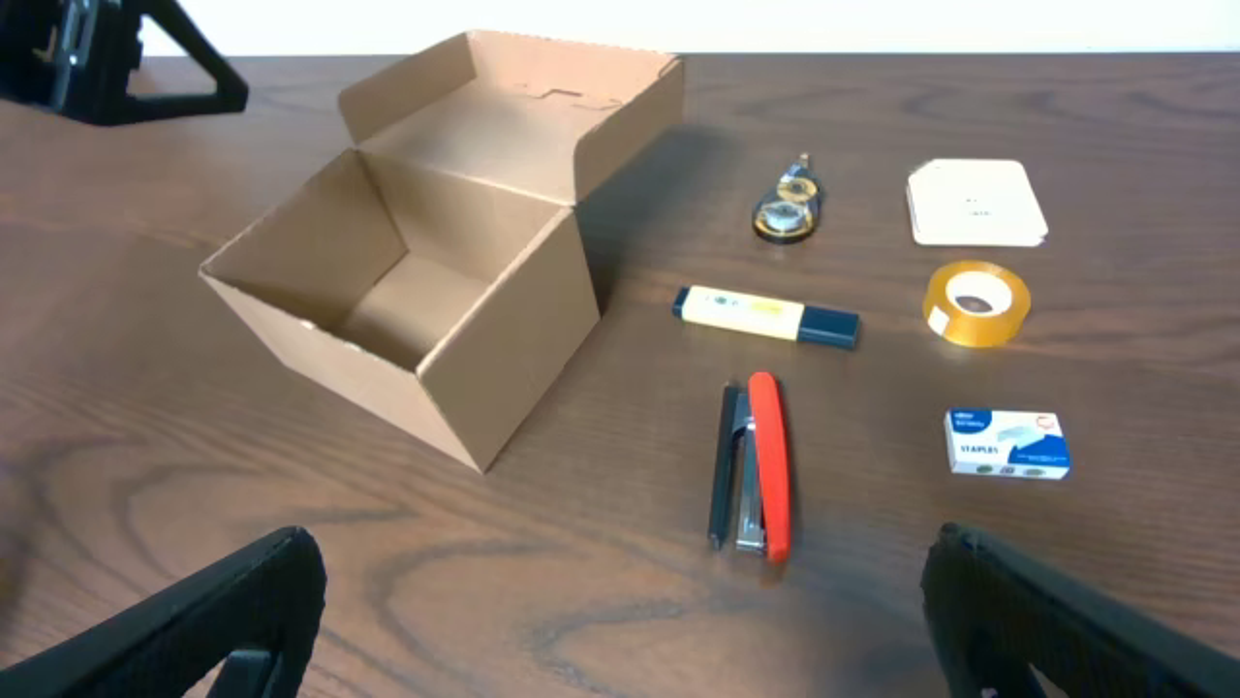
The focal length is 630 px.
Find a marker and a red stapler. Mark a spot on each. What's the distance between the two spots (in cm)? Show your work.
Marker: pixel (789, 320), depth ≈ 38.9 cm
Red stapler: pixel (750, 419), depth ≈ 34.6 cm
Difference across the image ≈ 6.5 cm
Depth difference = 38.9 − 34.6 = 4.3 cm
Straight-line distance = √(difference across the image² + depth difference²) = √(6.5² + 4.3²) = 7.8 cm
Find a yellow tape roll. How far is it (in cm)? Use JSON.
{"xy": [979, 299], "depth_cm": 37.5}
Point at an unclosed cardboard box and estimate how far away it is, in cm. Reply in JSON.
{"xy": [402, 280], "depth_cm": 49.5}
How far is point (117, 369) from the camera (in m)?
0.48
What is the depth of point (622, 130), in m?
0.38
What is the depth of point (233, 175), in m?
0.64
